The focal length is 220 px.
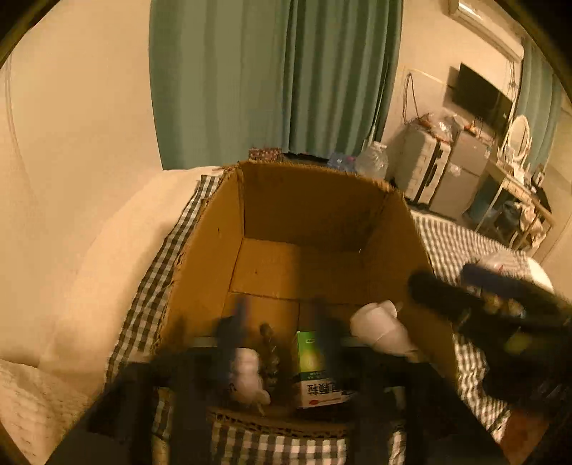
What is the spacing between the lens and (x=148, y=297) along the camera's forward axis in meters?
0.279

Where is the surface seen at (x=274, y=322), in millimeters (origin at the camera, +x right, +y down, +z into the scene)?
(-4, 101, 274)

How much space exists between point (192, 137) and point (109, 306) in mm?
611

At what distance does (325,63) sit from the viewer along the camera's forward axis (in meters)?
1.336

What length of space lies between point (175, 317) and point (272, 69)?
1680 mm

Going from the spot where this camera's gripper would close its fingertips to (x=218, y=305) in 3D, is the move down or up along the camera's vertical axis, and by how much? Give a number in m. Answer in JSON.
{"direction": "down", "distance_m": 0.039}

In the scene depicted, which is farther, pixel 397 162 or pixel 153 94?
pixel 397 162

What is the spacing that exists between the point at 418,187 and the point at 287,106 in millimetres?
1284

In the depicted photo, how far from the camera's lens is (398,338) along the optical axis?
0.512ft

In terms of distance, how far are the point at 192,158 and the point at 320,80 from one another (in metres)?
1.479

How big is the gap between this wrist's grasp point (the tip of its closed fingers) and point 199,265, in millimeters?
95

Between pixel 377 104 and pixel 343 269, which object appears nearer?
pixel 343 269

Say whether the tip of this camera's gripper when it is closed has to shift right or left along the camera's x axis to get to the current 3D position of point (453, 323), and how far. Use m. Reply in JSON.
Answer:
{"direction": "right", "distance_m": 0.143}

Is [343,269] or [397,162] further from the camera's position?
[397,162]

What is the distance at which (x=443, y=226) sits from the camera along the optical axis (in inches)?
16.64

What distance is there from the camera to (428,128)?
48.24 inches

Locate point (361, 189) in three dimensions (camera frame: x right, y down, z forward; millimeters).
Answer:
(109, -71, 265)

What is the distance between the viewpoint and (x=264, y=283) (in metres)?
0.312

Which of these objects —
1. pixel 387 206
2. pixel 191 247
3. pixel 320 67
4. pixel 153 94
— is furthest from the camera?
pixel 320 67

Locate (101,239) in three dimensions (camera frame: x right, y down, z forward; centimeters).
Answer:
(-34.2, -0.9, 32.7)

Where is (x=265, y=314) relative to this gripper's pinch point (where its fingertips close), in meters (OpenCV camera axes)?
(-0.016, 0.058, 0.150)

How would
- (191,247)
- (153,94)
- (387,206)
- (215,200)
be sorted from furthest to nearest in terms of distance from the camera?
(153,94) > (387,206) > (215,200) > (191,247)

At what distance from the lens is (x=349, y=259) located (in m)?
0.349

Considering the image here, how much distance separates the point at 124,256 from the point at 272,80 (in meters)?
1.606

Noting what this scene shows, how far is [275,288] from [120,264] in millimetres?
267

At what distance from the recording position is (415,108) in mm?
1329

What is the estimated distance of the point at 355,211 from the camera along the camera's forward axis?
0.292 meters
